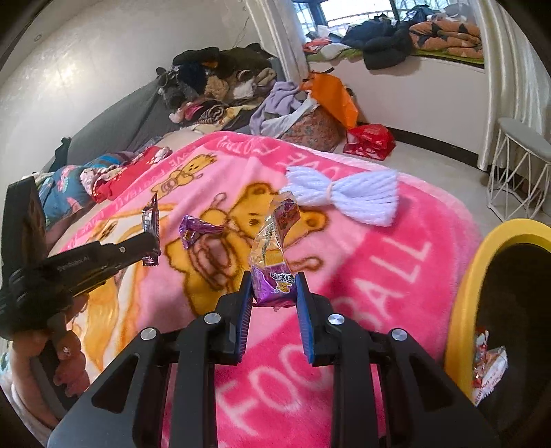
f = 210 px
Tell me the distance from the viewpoint to the purple packet seen at (273, 255). 119 mm
Let me check the distance from the purple packet seen at (273, 255) to pixel (272, 82). 1786 mm
Who's farther from the camera here, pixel (315, 290) or pixel (260, 367)? pixel (315, 290)
what depth is pixel (269, 163) at 350 mm
Pixel (272, 82) — depth? 1444 mm
Tell me how far into the scene pixel (313, 90) sits, measured from the camera. 1140 mm
Is it pixel (266, 160) or pixel (351, 123) that's farther from the camera? pixel (351, 123)
